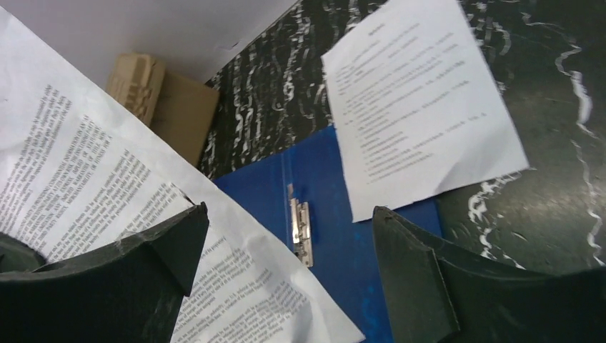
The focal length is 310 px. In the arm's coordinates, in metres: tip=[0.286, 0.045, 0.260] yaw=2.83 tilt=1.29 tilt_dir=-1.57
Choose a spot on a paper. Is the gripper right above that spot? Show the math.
Paper: at (428, 138)
Going straight down, the gripper lands at: (473, 237)
Offset right in the image ≈ -0.030 m
Offset up in the image ≈ 0.115 m
Image right, in the arm's axes = (cos(yaw), sin(yaw)) = (cos(2.83), sin(2.83)) = (-0.952, 0.307)
Image up, in the arm's axes = (-sin(yaw), cos(yaw)) = (-0.307, -0.952)
Move = offset right · image right + offset up · image up = -0.030 · (-0.952, 0.307) + 0.115 · (-0.307, -0.952) = (-0.007, -0.119) m
New position = tip + move = (0.286, 0.045) + (-0.007, -0.119) = (0.279, -0.074) m
Distance to move = √((-0.007)² + (-0.119)²) = 0.119 m
Lined up (within 0.02 m)? 0.119 ≥ 0.02, so no
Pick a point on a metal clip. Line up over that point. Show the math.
Metal clip: at (299, 209)
Going straight down, the gripper lands at: (473, 237)
Offset right in the image ≈ -0.252 m
Offset up in the image ≈ 0.063 m
Image right, in the arm's axes = (cos(yaw), sin(yaw)) = (cos(2.83), sin(2.83)) = (-0.952, 0.307)
Image up, in the arm's axes = (-sin(yaw), cos(yaw)) = (-0.307, -0.952)
Move = offset right · image right + offset up · image up = -0.252 · (-0.952, 0.307) + 0.063 · (-0.307, -0.952) = (0.221, -0.137) m
New position = tip + move = (0.286, 0.045) + (0.221, -0.137) = (0.507, -0.092) m
Distance to move = √(0.221² + (-0.137)²) = 0.260 m
Already lined up (within 0.02 m)? 0.260 ≥ 0.02, so no
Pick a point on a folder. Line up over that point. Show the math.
Folder: at (306, 167)
Going straight down, the gripper lands at: (473, 237)
Offset right in the image ≈ -0.237 m
Offset up in the image ≈ 0.130 m
Image right, in the arm's axes = (cos(yaw), sin(yaw)) = (cos(2.83), sin(2.83)) = (-0.952, 0.307)
Image up, in the arm's axes = (-sin(yaw), cos(yaw)) = (-0.307, -0.952)
Move = offset right · image right + offset up · image up = -0.237 · (-0.952, 0.307) + 0.130 · (-0.307, -0.952) = (0.186, -0.197) m
New position = tip + move = (0.286, 0.045) + (0.186, -0.197) = (0.472, -0.152) m
Distance to move = √(0.186² + (-0.197)²) = 0.271 m
Already lined up (within 0.02 m)? 0.271 ≥ 0.02, so no
